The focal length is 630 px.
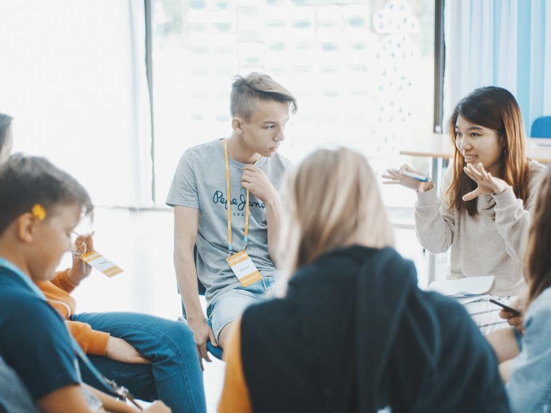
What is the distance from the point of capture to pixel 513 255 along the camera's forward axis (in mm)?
2166

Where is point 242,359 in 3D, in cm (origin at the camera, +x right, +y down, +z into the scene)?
(-5, 25, 101)

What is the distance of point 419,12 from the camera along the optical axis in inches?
212

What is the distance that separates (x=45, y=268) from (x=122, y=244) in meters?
3.88

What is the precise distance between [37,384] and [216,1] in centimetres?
521

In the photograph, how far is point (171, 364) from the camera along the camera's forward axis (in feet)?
6.32

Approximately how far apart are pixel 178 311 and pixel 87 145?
2.99 meters

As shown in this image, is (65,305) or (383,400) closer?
(383,400)

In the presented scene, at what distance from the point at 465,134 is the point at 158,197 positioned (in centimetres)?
435

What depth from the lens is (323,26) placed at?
18.5 ft

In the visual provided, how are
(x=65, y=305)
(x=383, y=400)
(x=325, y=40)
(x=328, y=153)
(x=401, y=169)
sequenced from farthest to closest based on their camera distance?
1. (x=325, y=40)
2. (x=401, y=169)
3. (x=65, y=305)
4. (x=328, y=153)
5. (x=383, y=400)

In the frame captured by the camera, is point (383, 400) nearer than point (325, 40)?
Yes

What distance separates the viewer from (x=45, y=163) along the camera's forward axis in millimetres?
1359

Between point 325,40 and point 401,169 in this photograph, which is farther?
point 325,40

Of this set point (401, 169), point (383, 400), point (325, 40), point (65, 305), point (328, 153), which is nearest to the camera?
point (383, 400)

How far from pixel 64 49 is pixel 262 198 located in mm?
4532

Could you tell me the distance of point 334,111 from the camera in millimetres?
5793

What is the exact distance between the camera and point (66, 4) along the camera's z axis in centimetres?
595

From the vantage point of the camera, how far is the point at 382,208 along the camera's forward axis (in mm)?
1158

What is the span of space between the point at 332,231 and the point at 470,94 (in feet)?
4.94

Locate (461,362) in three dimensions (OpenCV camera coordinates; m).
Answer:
(0.30, 0.25, 0.99)

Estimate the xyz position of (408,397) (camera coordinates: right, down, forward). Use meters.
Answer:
(0.20, 0.29, 0.96)

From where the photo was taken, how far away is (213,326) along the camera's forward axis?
208cm
